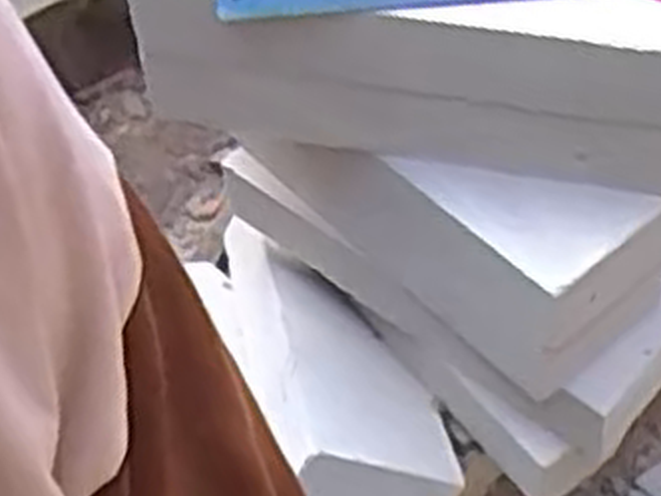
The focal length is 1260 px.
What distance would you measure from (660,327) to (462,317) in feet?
0.764

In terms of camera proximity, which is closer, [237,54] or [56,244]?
[56,244]

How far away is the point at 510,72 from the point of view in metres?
1.274

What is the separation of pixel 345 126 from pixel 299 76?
3.37 inches

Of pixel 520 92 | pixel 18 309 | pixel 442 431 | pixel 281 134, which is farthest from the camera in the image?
pixel 442 431

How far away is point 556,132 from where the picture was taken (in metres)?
1.304

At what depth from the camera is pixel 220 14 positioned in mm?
1280

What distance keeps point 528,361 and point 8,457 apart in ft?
3.829

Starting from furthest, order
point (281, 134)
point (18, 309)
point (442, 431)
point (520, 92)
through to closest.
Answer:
point (442, 431) → point (281, 134) → point (520, 92) → point (18, 309)

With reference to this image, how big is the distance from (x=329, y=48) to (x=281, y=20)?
5.6 centimetres

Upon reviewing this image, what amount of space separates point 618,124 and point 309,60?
32.7 cm

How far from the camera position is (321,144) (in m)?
1.466

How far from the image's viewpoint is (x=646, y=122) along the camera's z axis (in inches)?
49.41

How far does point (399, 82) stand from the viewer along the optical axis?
1.326 metres

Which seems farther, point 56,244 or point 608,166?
point 608,166

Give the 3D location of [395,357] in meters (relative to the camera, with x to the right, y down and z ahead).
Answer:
(0.087, 0.146, 1.696)

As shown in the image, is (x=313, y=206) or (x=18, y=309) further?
(x=313, y=206)

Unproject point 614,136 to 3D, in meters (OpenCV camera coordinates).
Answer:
(0.293, -0.115, 1.282)

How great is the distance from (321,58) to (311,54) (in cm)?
1.1

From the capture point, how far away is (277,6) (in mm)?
1285

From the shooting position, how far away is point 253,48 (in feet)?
4.349

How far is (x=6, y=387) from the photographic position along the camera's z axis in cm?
25.3

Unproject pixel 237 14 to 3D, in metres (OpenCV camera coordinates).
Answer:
(-0.094, -0.237, 1.284)
